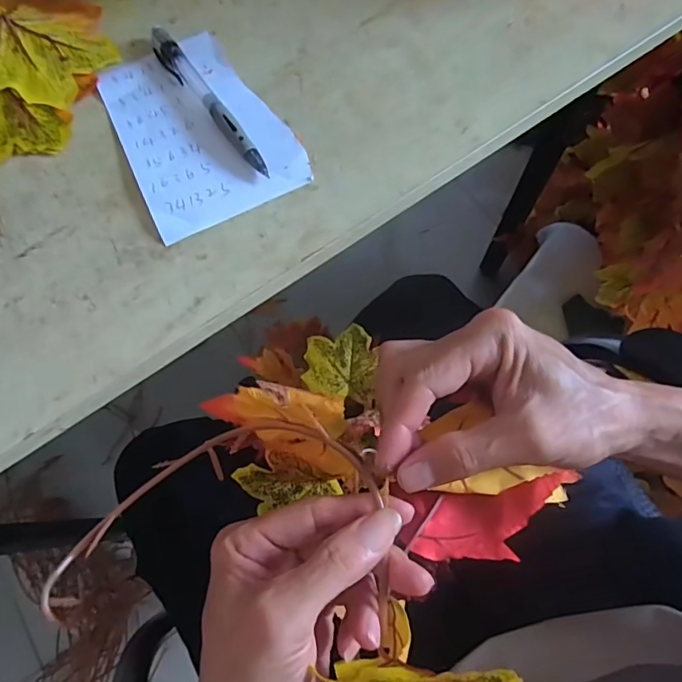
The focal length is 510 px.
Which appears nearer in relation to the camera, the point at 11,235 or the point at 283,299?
the point at 11,235

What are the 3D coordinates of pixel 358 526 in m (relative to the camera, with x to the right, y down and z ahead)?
(0.008, 0.081, 0.220)

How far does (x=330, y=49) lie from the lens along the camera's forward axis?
1.058 feet

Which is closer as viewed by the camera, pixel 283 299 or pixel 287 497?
pixel 287 497

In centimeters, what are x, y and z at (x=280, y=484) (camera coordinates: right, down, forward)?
(-4.4, 10.5, 36.9)

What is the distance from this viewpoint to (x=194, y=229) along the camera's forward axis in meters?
0.287

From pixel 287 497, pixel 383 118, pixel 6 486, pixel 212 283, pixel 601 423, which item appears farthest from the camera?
pixel 6 486

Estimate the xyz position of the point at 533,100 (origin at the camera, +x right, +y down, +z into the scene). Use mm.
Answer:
(115, -144, 302)

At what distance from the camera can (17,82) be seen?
0.312 m

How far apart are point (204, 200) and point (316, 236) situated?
0.069m

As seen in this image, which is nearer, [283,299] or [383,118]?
[383,118]

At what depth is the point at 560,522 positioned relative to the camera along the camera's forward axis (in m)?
0.459

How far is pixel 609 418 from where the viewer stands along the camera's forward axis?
0.745ft

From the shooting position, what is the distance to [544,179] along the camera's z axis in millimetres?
783

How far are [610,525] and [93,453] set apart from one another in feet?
3.066

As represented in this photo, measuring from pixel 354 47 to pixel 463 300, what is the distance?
32.3 cm

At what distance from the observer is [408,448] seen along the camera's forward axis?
23.3cm

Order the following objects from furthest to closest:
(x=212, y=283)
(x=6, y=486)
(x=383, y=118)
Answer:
(x=6, y=486), (x=383, y=118), (x=212, y=283)

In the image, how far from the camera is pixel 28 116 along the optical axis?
31.4cm

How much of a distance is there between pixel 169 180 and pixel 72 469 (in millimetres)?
899

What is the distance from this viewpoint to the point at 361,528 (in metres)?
0.219

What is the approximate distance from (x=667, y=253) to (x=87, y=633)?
105.6cm

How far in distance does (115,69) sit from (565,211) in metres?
0.809
